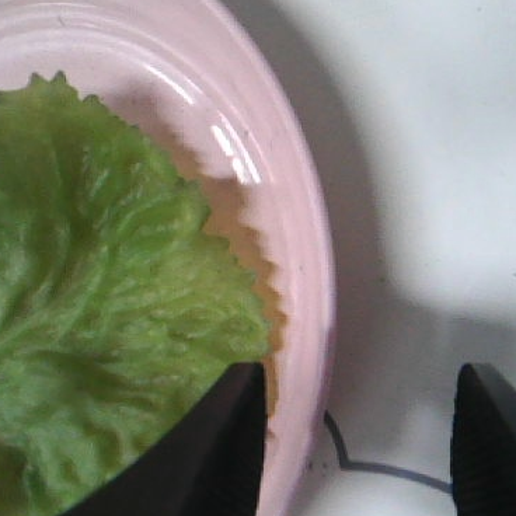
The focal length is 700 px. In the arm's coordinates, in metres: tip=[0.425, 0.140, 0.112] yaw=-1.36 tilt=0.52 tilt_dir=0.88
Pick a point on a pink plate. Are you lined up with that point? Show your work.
Pink plate: at (16, 3)
Going straight down, the gripper lands at: (429, 376)
Error right in the image ~ -0.128 m
Error up in the image ~ 0.103 m
Image right, in the arm's axes = (cos(yaw), sin(yaw)) = (cos(-1.36), sin(-1.36)) = (0.209, -0.978)
Image up, in the arm's axes = (-sin(yaw), cos(yaw)) = (0.978, 0.209)
Move = error right * image right + error up * image up = -0.128 * (0.209, -0.978) + 0.103 * (0.978, 0.209) = (0.074, 0.147) m
Goal = tip + move = (0.425, 0.140) + (0.074, 0.147) = (0.499, 0.287) m
Distance to move = sqrt(0.074**2 + 0.147**2) = 0.165 m
Lined up (within 0.02 m)? 0.165 >= 0.02, so no
